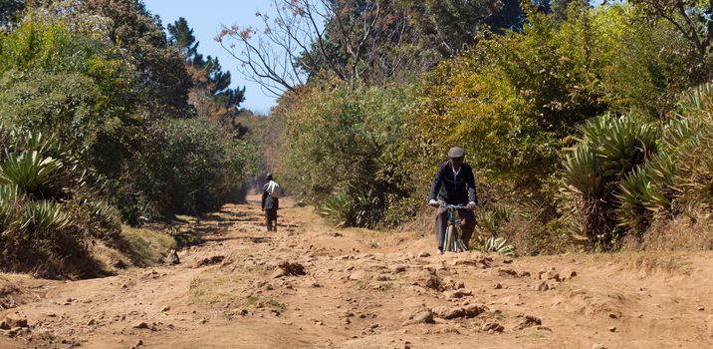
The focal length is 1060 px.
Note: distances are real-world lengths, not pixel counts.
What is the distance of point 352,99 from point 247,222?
31.2ft

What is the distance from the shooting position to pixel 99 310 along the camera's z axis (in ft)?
37.3

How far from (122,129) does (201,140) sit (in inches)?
769

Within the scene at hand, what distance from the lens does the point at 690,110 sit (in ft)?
48.3

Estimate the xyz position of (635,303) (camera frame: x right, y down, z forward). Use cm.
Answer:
(266, 123, 1011)

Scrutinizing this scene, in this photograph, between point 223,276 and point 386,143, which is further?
point 386,143

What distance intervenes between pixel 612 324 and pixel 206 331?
3.66 meters

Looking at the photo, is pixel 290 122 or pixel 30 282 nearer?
pixel 30 282

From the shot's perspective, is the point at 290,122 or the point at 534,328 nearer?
the point at 534,328

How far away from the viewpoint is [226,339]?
9062 millimetres

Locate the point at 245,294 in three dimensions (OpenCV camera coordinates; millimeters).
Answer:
(-1176, 1271, 11250)

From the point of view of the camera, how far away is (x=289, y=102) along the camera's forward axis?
5603 centimetres

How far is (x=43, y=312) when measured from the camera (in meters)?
11.4

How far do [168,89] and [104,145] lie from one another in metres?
28.3

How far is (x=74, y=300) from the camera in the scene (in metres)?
12.6

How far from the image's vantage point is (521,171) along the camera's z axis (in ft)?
64.1

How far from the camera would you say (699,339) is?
29.7 feet

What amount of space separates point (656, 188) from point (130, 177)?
79.1ft

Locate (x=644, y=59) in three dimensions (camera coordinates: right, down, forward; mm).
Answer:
(4886, -1949, 18000)

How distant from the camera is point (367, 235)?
26812 mm

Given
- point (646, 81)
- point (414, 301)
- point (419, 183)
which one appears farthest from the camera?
point (419, 183)

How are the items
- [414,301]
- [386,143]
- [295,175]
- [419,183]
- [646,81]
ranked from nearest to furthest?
[414,301] → [646,81] → [419,183] → [386,143] → [295,175]

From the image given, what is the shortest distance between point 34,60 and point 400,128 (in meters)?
10.1
